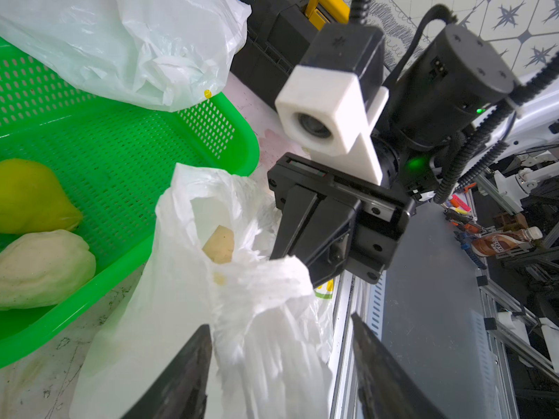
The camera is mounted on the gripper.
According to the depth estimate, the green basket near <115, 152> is 0.347 metres from the camera.
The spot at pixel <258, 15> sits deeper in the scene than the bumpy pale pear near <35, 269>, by 0.222 metres.
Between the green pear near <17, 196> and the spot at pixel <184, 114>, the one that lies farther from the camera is the spot at pixel <184, 114>.
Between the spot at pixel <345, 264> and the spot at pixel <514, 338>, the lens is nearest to the spot at pixel <345, 264>.
